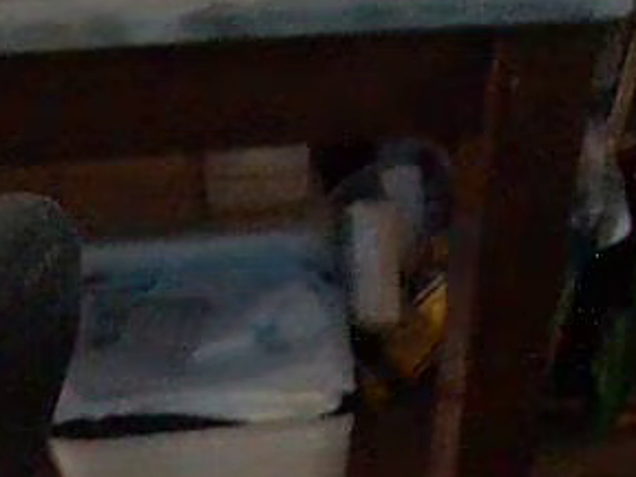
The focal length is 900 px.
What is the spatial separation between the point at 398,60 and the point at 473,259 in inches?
6.22

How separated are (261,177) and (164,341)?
24.3 cm

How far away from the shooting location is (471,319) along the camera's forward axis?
23.45 inches

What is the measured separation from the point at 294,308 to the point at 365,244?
10.6cm

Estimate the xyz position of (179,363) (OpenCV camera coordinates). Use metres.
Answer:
(-0.135, 0.121, 0.876)

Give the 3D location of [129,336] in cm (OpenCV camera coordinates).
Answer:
(-19.2, 9.9, 90.9)

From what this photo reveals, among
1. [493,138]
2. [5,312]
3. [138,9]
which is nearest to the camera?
[5,312]

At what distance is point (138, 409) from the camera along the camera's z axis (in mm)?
841

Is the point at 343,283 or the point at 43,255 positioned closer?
the point at 43,255

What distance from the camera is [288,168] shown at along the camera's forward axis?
105.1 cm

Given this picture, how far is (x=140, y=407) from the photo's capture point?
0.841 metres

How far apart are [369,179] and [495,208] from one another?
0.498 meters

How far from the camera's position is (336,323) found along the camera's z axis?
0.928m

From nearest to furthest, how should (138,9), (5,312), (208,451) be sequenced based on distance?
(5,312)
(138,9)
(208,451)

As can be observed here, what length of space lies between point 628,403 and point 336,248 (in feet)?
1.343

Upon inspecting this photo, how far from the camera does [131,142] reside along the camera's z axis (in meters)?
0.477

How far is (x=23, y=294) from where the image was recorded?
3.23 inches

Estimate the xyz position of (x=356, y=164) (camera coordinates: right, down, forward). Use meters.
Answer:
(0.045, -0.090, 1.076)

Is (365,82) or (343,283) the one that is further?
(343,283)

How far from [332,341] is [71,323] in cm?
81.1

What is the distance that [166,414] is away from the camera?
2.779ft

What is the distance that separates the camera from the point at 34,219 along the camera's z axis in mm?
91

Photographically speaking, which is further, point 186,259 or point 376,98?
point 186,259
